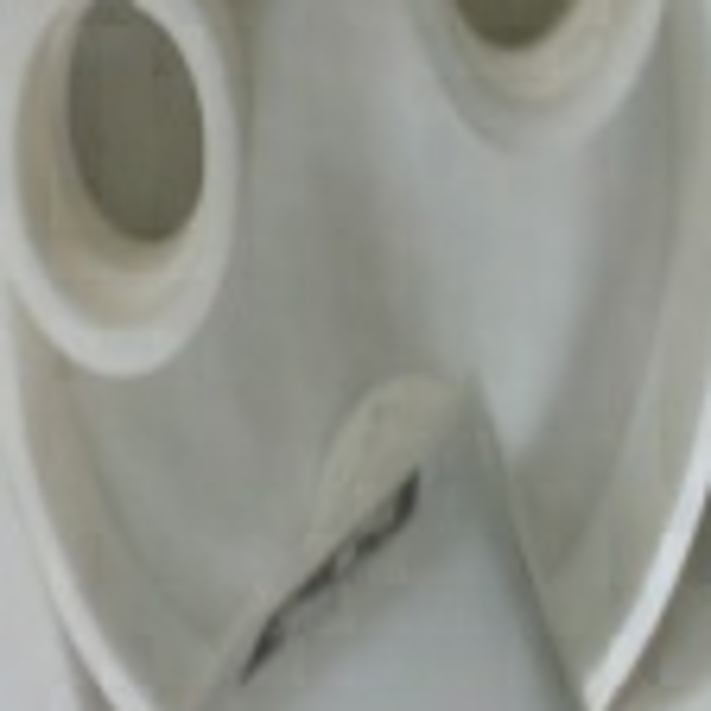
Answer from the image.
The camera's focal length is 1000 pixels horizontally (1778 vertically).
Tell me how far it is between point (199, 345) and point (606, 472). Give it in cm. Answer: 6 cm
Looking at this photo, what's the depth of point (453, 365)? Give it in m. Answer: 0.15 m, roughly.
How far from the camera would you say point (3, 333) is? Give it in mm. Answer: About 129 mm.
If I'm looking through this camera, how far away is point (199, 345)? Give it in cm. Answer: Looks like 15 cm.
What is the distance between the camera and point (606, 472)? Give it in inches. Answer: I'd estimate 6 in.
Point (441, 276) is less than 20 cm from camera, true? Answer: Yes
